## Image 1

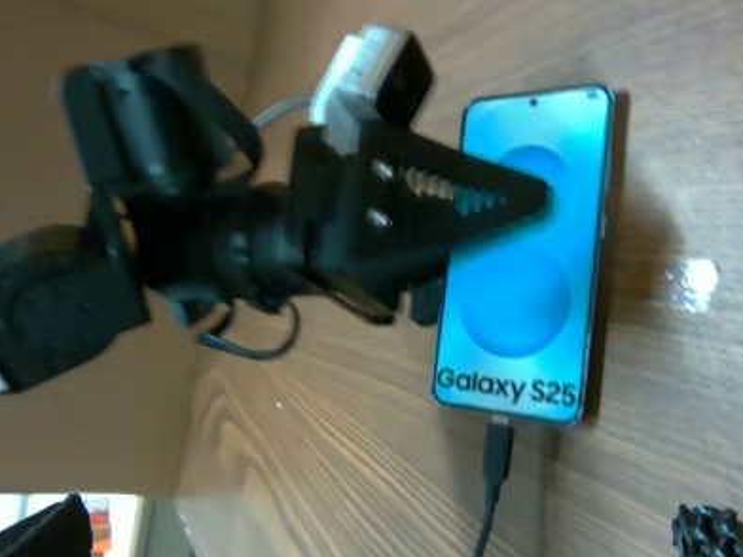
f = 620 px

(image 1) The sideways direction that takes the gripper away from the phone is left.
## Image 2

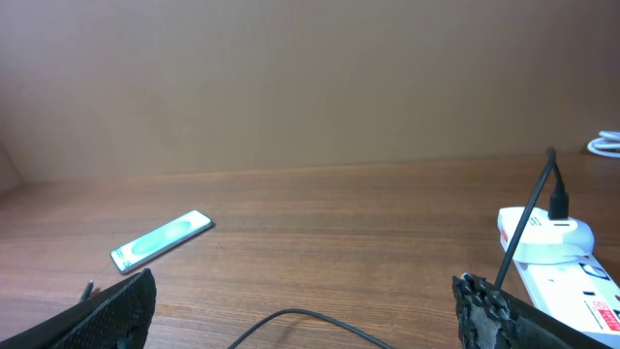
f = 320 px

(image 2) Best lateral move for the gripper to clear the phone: right.
